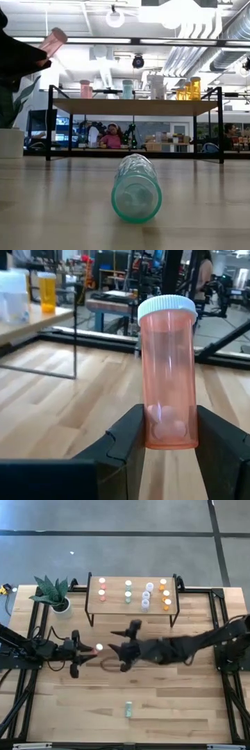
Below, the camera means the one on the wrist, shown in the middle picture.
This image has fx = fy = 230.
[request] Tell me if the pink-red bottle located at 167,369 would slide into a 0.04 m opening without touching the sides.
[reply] yes
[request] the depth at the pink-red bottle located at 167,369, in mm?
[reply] 95 mm
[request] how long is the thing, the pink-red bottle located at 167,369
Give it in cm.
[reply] 6.6 cm
